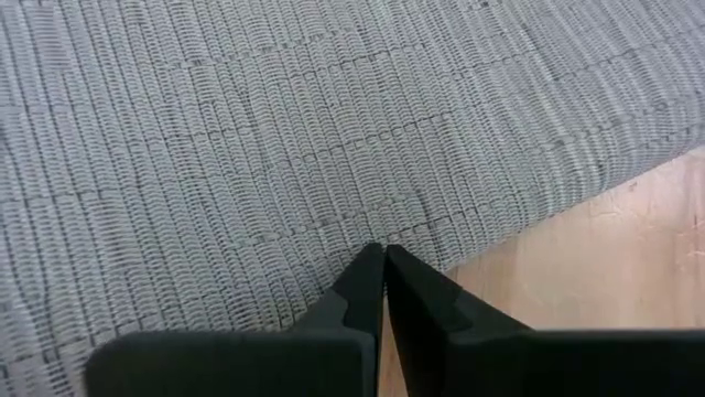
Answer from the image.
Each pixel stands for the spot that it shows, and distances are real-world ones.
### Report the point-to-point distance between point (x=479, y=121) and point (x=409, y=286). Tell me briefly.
About 0.073 m apart.

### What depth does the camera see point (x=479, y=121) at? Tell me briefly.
Its depth is about 0.124 m.

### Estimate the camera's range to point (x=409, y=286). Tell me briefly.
Somewhere near 0.078 m.

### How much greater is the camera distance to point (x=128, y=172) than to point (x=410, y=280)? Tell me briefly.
Around 0.025 m deeper.

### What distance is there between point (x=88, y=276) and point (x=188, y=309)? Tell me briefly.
Around 0.029 m.

